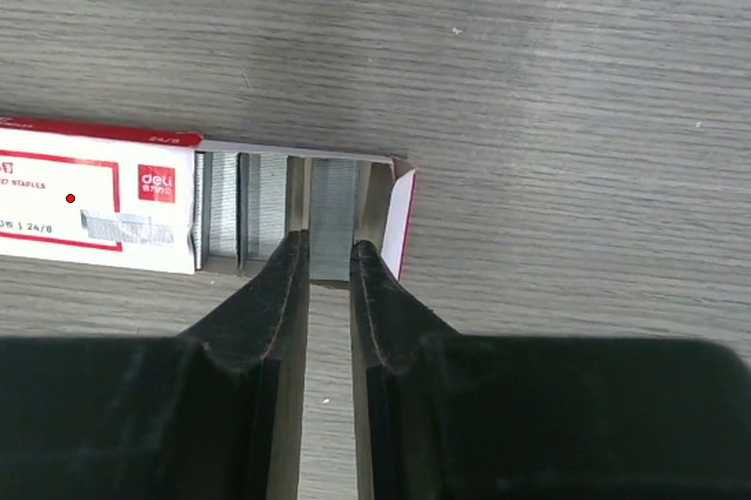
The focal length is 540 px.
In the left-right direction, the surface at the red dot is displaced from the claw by 7 centimetres left.
